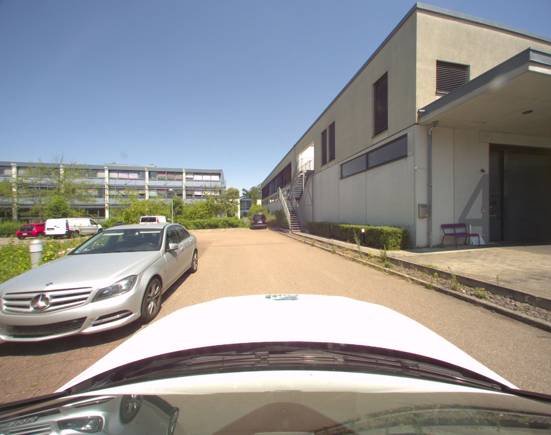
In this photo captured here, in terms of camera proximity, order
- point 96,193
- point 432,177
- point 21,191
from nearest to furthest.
1. point 432,177
2. point 21,191
3. point 96,193

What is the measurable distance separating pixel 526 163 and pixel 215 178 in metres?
37.1

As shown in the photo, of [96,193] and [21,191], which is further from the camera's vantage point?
[96,193]

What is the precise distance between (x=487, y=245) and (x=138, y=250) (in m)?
11.3

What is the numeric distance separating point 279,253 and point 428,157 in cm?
696

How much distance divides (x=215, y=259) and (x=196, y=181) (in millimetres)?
33044

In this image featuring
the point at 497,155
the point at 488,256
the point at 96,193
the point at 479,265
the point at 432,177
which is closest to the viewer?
the point at 479,265

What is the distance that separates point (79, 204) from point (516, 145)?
49374 millimetres

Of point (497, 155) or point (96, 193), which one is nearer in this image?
point (497, 155)

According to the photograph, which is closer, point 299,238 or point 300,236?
point 299,238

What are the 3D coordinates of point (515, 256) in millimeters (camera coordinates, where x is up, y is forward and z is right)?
(-1184, 6163, 7049)

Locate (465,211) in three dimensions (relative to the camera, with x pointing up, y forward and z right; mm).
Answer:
(201, 8390, 7579)

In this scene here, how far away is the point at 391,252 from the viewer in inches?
286

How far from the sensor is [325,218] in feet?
52.0

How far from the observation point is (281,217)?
1987cm

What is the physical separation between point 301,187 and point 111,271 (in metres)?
18.5

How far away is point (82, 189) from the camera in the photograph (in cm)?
3300

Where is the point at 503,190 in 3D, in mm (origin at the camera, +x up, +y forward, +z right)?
(1133, 9230, 10036)

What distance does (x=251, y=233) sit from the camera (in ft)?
62.8

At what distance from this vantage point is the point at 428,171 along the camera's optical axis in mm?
7978

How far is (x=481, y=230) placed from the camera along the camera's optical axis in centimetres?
856

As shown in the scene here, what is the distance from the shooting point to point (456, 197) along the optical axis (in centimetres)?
830

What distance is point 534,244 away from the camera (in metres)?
8.15
